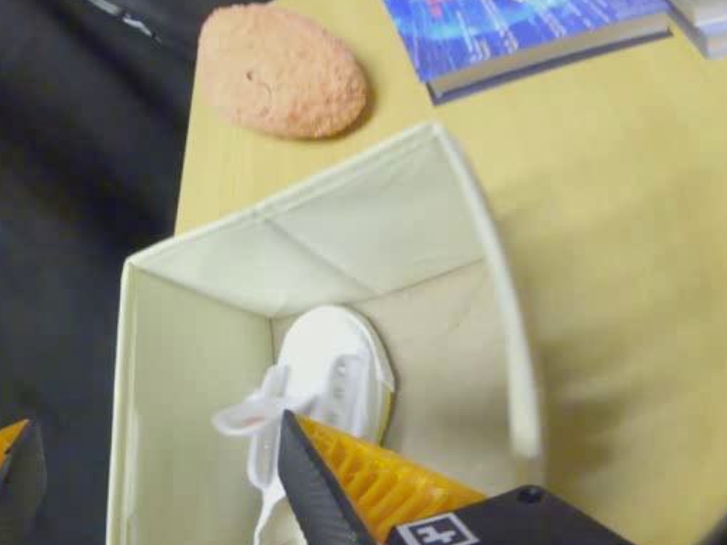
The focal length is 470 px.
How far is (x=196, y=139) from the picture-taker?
52.9 cm

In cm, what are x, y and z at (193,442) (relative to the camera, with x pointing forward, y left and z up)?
(24.9, 9.1, -11.7)

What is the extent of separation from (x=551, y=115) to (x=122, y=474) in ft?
1.33

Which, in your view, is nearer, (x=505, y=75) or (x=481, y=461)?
(x=481, y=461)

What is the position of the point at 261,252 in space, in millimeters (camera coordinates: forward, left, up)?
(249, 55, 12)

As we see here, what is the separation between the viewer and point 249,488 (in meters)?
0.28

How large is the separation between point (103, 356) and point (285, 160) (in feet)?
1.19

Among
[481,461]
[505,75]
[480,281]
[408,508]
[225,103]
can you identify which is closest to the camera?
[408,508]

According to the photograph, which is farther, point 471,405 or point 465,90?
point 465,90

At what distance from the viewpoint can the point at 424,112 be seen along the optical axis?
15.57 inches

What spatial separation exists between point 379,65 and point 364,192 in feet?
0.98

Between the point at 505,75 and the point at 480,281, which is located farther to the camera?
the point at 505,75

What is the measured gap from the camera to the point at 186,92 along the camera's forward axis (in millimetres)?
741

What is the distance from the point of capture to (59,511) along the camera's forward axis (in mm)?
417

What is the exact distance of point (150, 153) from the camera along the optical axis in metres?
0.67

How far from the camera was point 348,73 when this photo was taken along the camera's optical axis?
0.38m

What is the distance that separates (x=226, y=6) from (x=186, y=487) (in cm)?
77.0

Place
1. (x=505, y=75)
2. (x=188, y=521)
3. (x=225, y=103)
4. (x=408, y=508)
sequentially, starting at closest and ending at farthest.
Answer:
(x=408, y=508) < (x=188, y=521) < (x=505, y=75) < (x=225, y=103)

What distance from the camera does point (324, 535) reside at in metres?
0.10

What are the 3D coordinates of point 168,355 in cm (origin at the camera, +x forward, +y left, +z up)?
(24.8, 10.8, -5.6)

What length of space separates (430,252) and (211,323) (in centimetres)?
14.7

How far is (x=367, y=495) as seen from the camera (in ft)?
0.34

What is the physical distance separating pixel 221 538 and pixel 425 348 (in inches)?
7.64
